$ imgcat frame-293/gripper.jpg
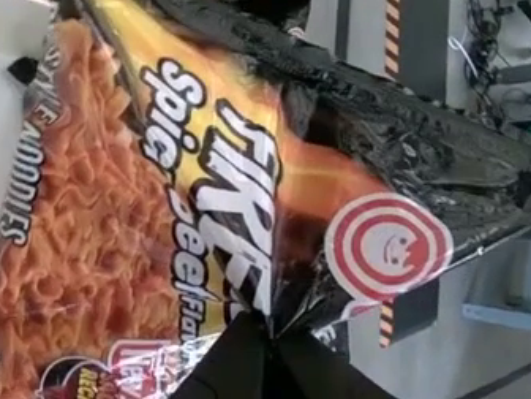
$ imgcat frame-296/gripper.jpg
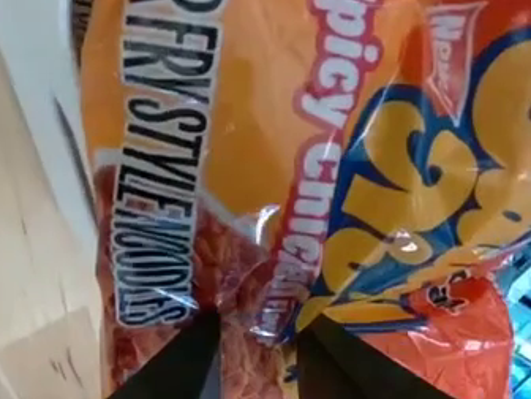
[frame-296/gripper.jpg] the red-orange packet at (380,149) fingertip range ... 5 cm.
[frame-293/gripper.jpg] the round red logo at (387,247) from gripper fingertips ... 3 cm.
